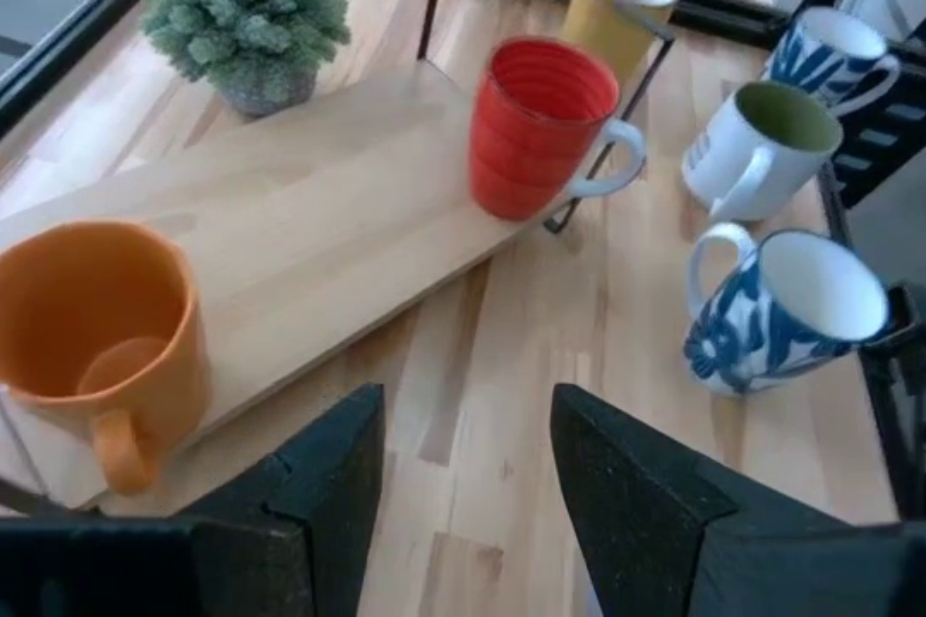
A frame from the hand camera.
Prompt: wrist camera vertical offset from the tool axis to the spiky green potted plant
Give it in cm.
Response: Up: 10.3 cm

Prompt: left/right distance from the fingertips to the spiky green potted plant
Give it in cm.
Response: Left: 13.8 cm

